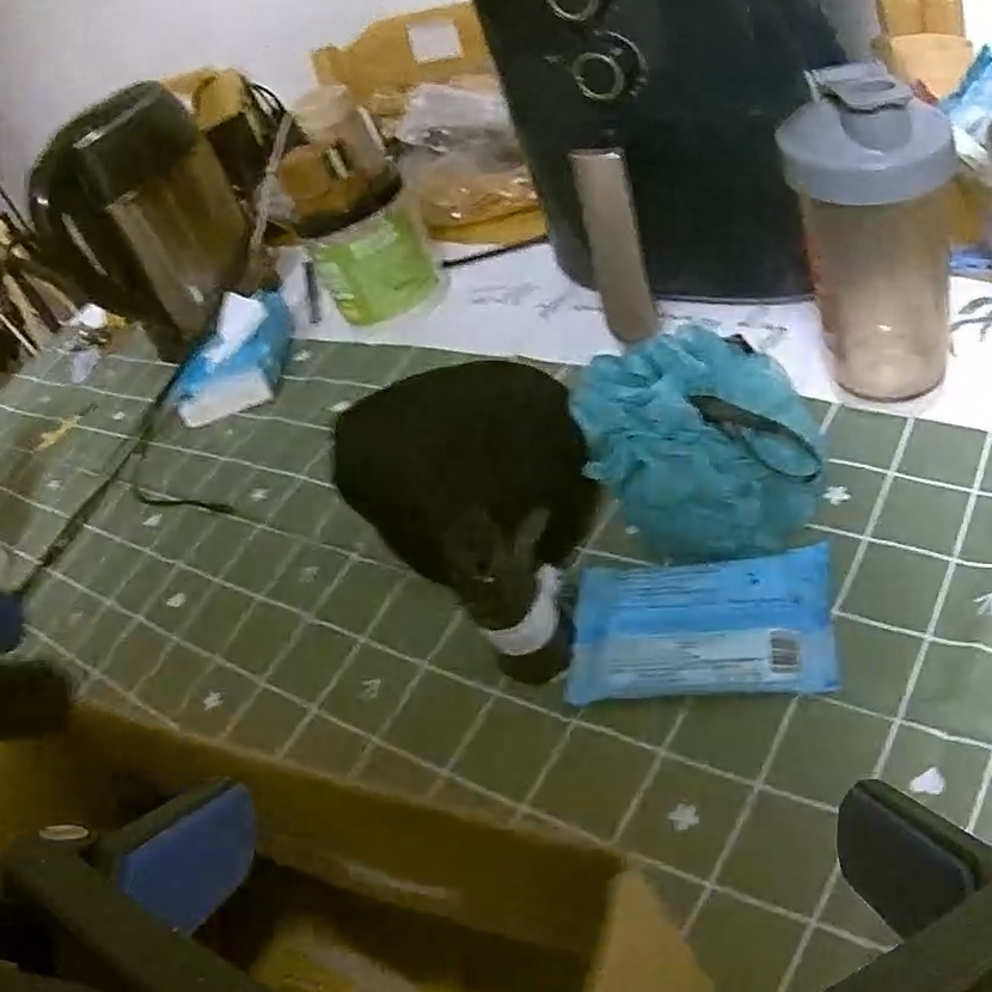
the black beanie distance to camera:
42.3 centimetres
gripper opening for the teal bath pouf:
10.6 centimetres
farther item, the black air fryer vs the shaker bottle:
the black air fryer
